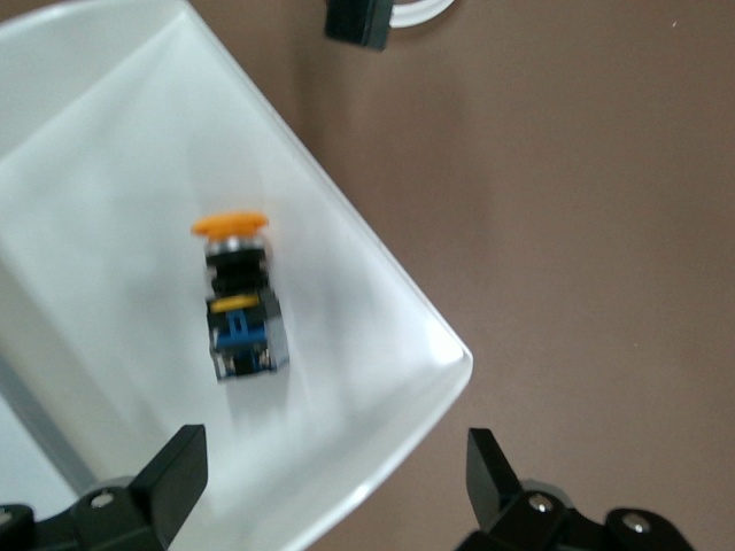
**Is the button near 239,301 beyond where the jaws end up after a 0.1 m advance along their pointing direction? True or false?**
False.

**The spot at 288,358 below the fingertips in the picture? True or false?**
False.

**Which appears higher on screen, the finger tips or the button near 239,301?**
The button near 239,301.

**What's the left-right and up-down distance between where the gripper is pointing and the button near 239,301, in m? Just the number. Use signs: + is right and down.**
(-0.050, -0.043)

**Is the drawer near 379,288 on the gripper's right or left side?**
right

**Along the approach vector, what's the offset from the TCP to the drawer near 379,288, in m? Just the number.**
0.084

